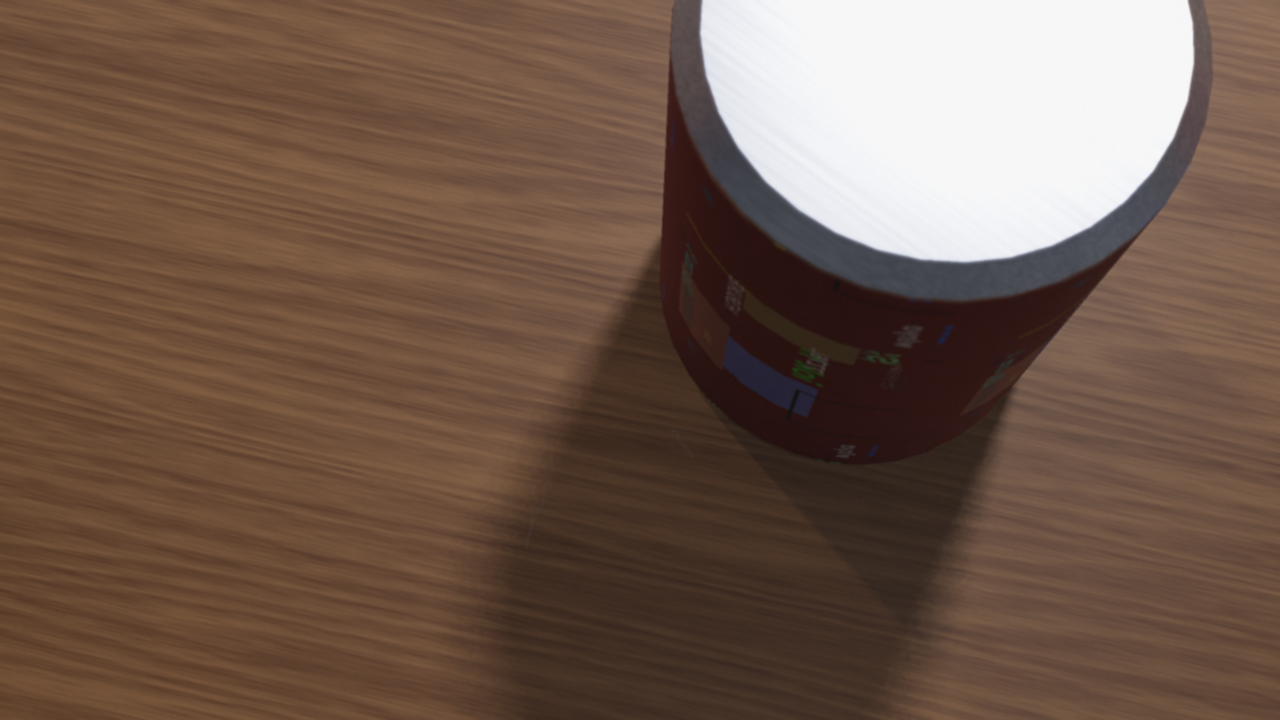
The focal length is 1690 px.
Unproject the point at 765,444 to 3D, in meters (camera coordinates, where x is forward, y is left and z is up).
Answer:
(0.324, -0.024, -0.016)

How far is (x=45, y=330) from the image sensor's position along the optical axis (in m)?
0.330

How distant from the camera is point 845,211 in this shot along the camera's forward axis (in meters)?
0.220

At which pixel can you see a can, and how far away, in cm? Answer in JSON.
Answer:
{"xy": [907, 199], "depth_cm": 22.0}

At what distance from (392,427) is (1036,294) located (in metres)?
0.143

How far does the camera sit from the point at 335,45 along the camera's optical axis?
1.137ft

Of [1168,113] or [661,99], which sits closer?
[1168,113]

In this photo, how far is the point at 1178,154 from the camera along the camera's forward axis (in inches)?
8.83

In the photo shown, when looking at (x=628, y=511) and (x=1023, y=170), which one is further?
(x=628, y=511)

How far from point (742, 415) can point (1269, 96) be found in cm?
13.1

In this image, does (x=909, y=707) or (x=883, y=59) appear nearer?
(x=883, y=59)

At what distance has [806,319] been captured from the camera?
0.243 meters

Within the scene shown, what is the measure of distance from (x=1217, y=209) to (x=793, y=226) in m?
0.151

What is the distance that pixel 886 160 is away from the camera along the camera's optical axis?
22.2cm

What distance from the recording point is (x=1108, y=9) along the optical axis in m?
0.228

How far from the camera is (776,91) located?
22.4cm

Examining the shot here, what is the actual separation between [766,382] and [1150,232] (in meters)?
0.101

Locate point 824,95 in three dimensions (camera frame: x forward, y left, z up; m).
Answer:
(0.224, -0.024, 0.035)
